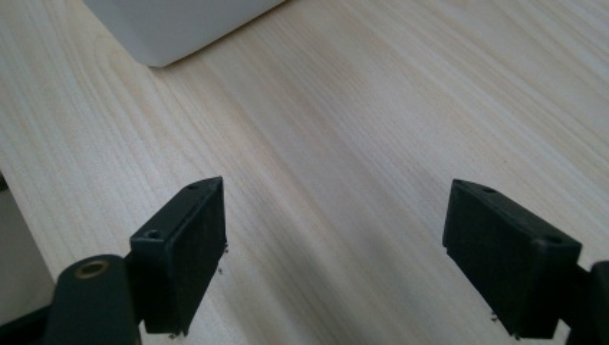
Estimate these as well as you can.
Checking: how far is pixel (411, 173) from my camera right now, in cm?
14.4 centimetres

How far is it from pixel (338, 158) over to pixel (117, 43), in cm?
13.5 centimetres

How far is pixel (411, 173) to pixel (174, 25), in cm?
12.5 centimetres

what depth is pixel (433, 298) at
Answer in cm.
12.7 centimetres

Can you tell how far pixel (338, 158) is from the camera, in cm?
14.6 centimetres

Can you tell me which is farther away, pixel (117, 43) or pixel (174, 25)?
pixel (117, 43)

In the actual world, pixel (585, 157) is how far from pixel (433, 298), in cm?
10.0 centimetres

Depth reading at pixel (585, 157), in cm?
14.5 centimetres

